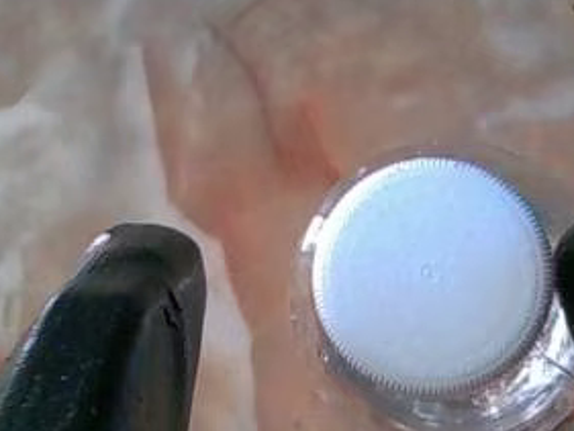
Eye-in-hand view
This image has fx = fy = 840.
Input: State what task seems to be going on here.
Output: The gripper seems to be reaching for or grasping a capped clear container.
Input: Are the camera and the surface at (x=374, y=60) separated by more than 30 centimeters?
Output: no
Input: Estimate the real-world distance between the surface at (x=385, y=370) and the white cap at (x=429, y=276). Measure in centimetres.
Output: 1.2 centimeters
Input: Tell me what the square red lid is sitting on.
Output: The lid is round and white, on a clear container.
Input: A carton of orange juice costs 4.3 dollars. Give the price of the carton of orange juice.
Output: The carton of orange juice costs 4.3 dollars.
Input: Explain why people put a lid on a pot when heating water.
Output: A lid traps heat and steam, so the water boils faster and uses less energy.
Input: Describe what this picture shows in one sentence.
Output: A close-up from a gripper's camera shows a clear container with a round, ridged white lid, black gripper fingers at the edges, and a blurry brownish-pink and whitish surface behind.
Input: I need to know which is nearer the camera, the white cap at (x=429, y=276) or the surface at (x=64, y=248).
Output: the white cap at (x=429, y=276)
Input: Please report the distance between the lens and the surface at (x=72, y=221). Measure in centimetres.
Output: 24.8 centimeters
